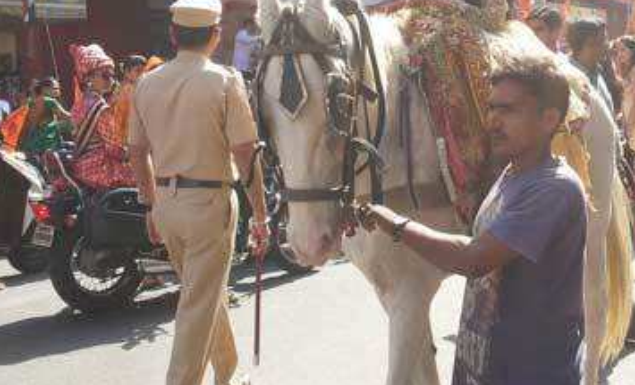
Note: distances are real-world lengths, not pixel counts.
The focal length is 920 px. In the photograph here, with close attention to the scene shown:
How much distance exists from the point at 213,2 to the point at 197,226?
41.3 inches

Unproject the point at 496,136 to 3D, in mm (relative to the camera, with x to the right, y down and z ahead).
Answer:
(471, -146, 2383)

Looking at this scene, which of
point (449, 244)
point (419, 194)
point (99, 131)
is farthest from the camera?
point (99, 131)

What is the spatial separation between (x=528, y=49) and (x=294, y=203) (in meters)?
1.18

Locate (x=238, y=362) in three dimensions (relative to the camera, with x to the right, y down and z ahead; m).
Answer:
(-0.43, 0.94, 5.19)

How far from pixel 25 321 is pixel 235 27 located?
10.9m

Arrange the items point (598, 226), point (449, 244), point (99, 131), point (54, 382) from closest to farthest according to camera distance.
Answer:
point (449, 244) → point (598, 226) → point (54, 382) → point (99, 131)

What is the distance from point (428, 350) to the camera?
322 centimetres

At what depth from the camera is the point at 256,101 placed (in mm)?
2979

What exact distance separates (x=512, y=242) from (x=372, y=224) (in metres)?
0.41

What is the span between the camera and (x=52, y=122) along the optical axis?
934 centimetres

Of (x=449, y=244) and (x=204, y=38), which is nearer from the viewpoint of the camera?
(x=449, y=244)

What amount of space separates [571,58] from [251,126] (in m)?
2.21

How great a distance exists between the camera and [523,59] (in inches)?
87.4

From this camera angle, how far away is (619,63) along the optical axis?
28.3 ft

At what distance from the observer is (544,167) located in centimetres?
226

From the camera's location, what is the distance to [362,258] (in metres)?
3.16

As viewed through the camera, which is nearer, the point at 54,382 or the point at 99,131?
the point at 54,382

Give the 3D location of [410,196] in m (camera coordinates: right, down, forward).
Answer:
(0.33, 0.01, 3.23)

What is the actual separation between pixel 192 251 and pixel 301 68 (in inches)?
64.4

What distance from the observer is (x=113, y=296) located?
684cm

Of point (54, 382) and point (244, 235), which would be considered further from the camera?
point (244, 235)

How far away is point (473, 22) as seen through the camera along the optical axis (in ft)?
11.2
